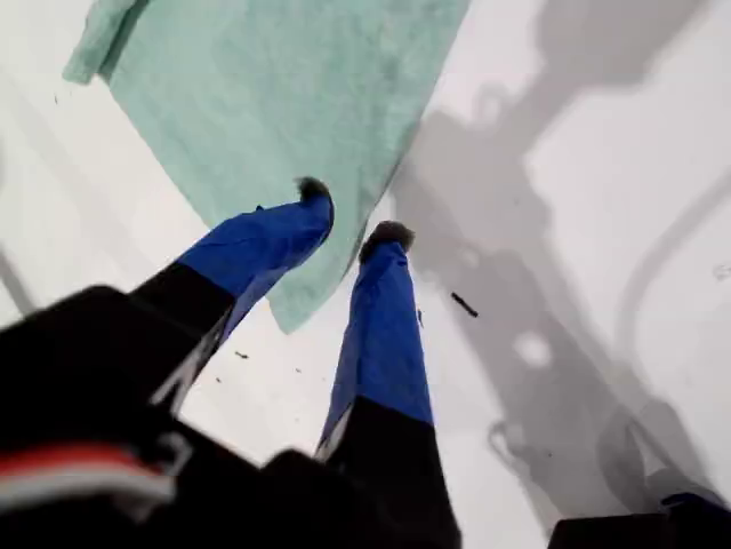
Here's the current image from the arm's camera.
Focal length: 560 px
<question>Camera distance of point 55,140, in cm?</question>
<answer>42.7 centimeters.</answer>
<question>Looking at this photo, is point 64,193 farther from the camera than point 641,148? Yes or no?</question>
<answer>Yes.</answer>
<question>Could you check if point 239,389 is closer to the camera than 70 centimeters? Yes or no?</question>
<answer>Yes.</answer>
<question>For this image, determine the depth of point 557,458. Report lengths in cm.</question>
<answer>27.0 centimeters.</answer>
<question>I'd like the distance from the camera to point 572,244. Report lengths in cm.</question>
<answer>24.3 centimeters.</answer>
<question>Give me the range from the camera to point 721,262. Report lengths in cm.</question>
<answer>21.6 centimeters.</answer>
